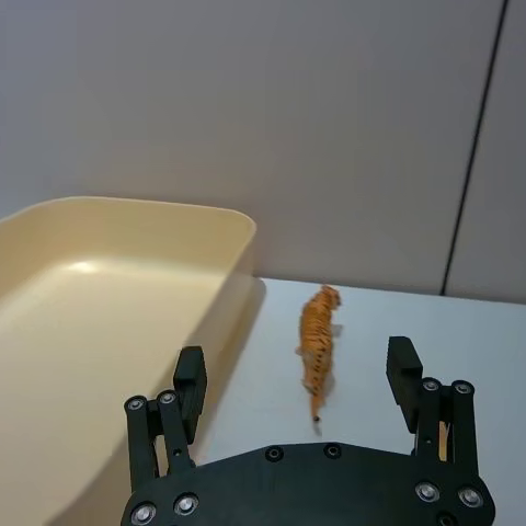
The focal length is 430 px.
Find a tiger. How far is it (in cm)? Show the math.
Position in the image: (317, 333)
Edges: (297, 352), (331, 357)
Size in the image = √((331 - 297)² + (357 - 352)²) = 34 px
Physical size ≈ 2.5 cm
Depth = focal length × physical size / size in the image = 430 × 2.5 / 34 = 31.6 cm
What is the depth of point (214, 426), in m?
0.307
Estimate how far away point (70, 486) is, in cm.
27.2
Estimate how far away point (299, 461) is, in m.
0.112
